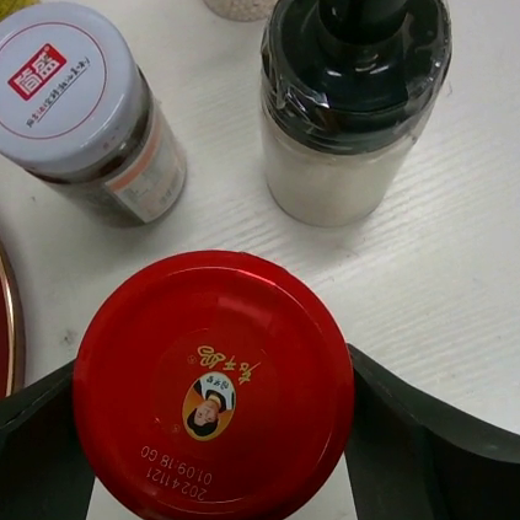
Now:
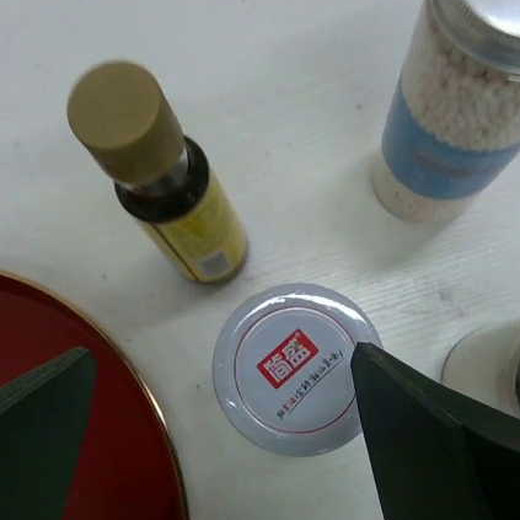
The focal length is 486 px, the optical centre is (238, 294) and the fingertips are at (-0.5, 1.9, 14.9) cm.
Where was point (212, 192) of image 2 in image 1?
out of view
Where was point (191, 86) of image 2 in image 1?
out of view
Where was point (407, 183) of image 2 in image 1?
out of view
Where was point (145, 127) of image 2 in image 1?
out of view
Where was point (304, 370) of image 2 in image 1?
[52, 81]
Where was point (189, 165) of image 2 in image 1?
out of view
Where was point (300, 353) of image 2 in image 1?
[49, 65]
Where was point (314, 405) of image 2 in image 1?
[61, 111]
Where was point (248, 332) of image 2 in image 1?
[0, 52]
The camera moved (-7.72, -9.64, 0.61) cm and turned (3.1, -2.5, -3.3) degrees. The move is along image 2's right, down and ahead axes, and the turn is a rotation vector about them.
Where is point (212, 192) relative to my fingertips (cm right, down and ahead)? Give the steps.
Match in image 1: out of view, so can't triangulate
Estimated depth ~ 18.6 cm
Right of the camera = (x - centre x) * depth / focal length = (212 - 238) * 18.6 / 486 = -1.0 cm
Down from the camera = (y - centre y) * depth / focal length = (192 - 294) * 18.6 / 486 = -3.9 cm
From the fingertips = (right, down, depth) - fingertips = (-1.0, -3.9, 18.6) - (-0.5, 1.9, 14.9) = (-0.5, -5.8, 3.7) cm
Between the fingers? no
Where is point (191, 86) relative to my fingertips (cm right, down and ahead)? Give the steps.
Match in image 1: out of view, so can't triangulate
Estimated depth ~ 30.4 cm
Right of the camera = (x - centre x) * depth / focal length = (191 - 238) * 30.4 / 486 = -2.9 cm
Down from the camera = (y - centre y) * depth / focal length = (86 - 294) * 30.4 / 486 = -13.0 cm
From the fingertips = (right, down, depth) - fingertips = (-2.9, -13.0, 30.4) - (-0.5, 1.9, 14.9) = (-2.4, -14.9, 15.5) cm
Between the fingers? no
